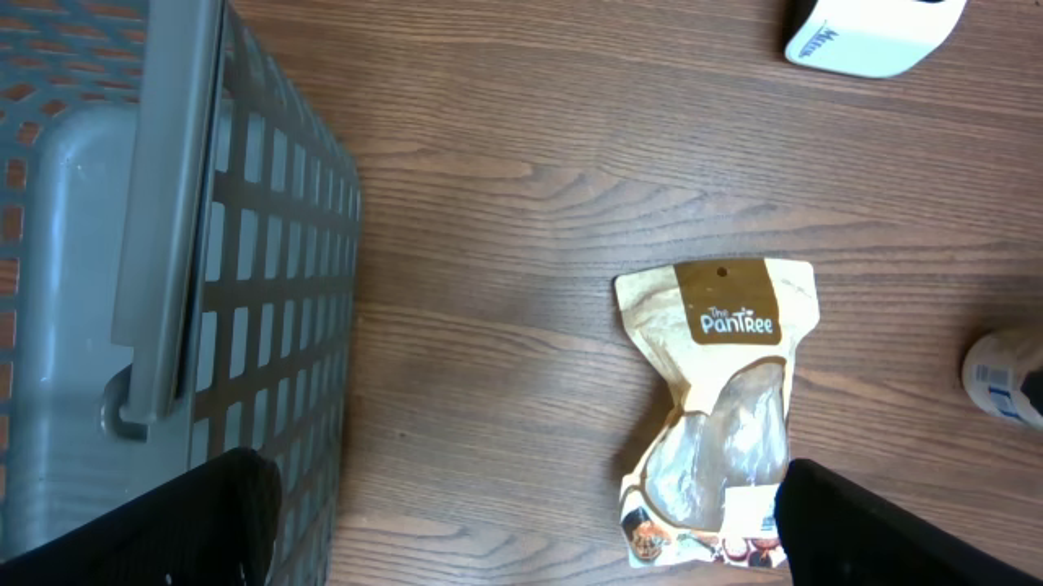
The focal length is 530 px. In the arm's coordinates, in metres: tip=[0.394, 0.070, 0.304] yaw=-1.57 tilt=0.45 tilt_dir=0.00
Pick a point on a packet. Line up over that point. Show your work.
Packet: at (719, 314)
Where the gripper would land: (522, 335)
Offset right in the image ≈ 0.139 m
Offset up in the image ≈ 0.018 m
Image right, in the arm's axes = (cos(yaw), sin(yaw)) = (cos(-1.57), sin(-1.57)) = (0.001, -1.000)
Image up, in the arm's axes = (-sin(yaw), cos(yaw)) = (1.000, 0.001)
Move = offset right × image right + offset up × image up = 0.139 × (0.001, -1.000) + 0.018 × (1.000, 0.001) = (0.018, -0.139) m
Target = tip + move = (0.394, 0.070) + (0.018, -0.139) = (0.412, -0.069) m
Length of the move = √(0.018² + (-0.139)²) = 0.140 m
Lined up before the move (within 0.02 m)? 0.140 ≥ 0.02, so no
